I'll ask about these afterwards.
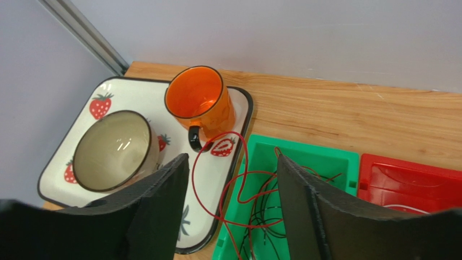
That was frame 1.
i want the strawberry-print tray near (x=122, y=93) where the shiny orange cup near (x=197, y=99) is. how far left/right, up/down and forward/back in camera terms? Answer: right 16.9 cm; down 2.6 cm; back 9.1 cm
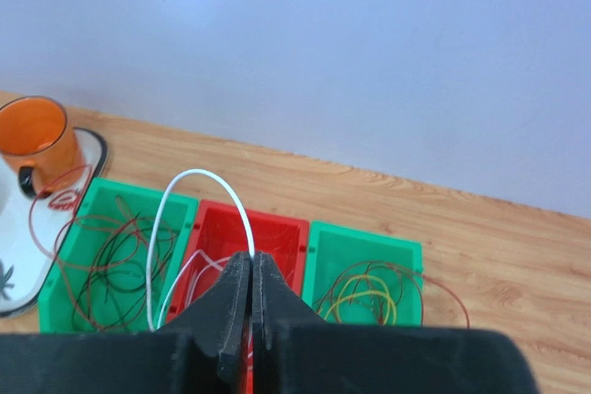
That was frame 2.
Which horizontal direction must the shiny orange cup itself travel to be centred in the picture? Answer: right
